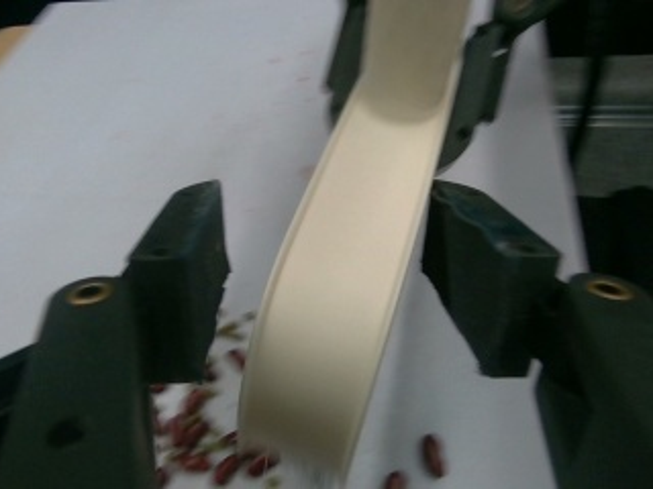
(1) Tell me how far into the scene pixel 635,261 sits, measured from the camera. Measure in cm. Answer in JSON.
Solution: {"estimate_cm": 26.7}
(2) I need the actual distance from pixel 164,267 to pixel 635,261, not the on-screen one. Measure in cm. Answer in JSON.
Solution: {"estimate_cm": 28.1}
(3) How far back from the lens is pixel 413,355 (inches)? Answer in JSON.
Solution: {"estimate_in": 8.3}
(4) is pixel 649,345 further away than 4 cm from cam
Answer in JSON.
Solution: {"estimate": true}
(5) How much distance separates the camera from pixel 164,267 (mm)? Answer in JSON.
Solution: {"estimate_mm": 78}
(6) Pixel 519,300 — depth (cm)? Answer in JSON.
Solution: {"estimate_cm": 8.2}
